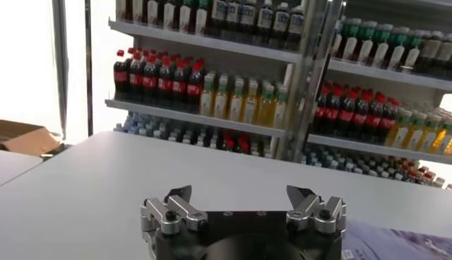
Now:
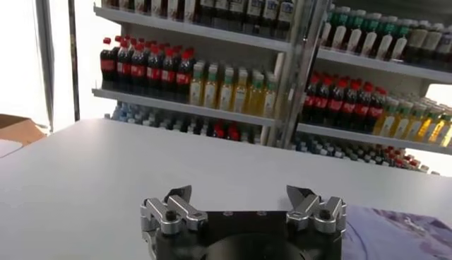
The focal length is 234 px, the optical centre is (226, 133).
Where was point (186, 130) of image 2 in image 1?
[196, 140]
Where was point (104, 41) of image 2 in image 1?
[118, 53]
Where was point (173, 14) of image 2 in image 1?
[185, 27]
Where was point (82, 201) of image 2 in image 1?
[100, 217]
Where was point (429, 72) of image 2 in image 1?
[442, 82]
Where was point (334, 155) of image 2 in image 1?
[345, 166]
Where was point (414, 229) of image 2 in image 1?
[437, 252]
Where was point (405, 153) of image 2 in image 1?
[419, 165]
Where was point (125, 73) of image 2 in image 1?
[137, 84]
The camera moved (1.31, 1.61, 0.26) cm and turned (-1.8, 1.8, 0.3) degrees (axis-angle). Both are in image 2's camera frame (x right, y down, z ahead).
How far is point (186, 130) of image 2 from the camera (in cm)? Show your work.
Same point in image 1: (196, 140)
Lens distortion: small
With the camera's turn undone = (196, 140) rotated by (1.8, -1.8, -0.3) degrees = (189, 133)
Disparity in x = 189 − 186 = 3 px, too small to triangulate
Estimated depth ≈ 126.7 cm
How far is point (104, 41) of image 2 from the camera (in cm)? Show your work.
Same point in image 1: (118, 53)
Lens distortion: small
With the camera's turn undone = (118, 53) rotated by (1.8, -1.8, -0.3) degrees = (107, 44)
Disparity in x = 107 − 104 = 3 px, too small to triangulate
Estimated depth ≈ 107.3 cm
